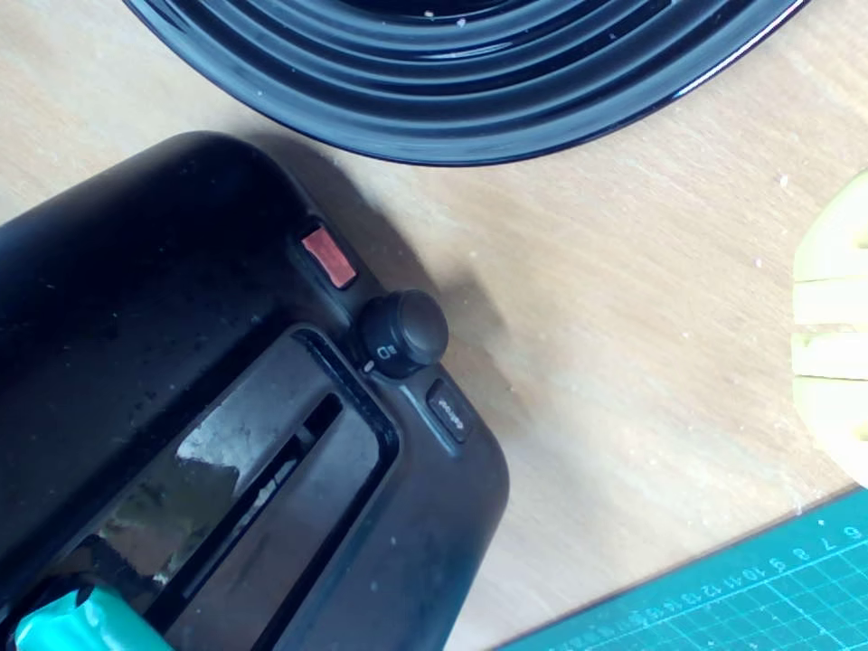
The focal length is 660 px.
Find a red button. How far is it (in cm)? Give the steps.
Location: (321, 245)
Endpoints: (311, 233), (349, 282)
Size in the image = √((349 − 311)² + (282 − 233)²) = 62 px
Real size ≈ 2.6 cm
Depth = focal length × real size ÷ size in the image = 660 × 2.6 ÷ 62 = 27.7 cm
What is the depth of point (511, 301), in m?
0.323
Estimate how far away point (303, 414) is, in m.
0.249
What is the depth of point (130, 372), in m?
0.208
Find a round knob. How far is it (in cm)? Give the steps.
Location: (401, 317)
Endpoints: (365, 349), (442, 312)
Size in the image = √((442 − 365)² + (349 − 312)²) = 85 px
Real size ≈ 3.7 cm
Depth = focal length × real size ÷ size in the image = 660 × 3.7 ÷ 85 = 28.7 cm
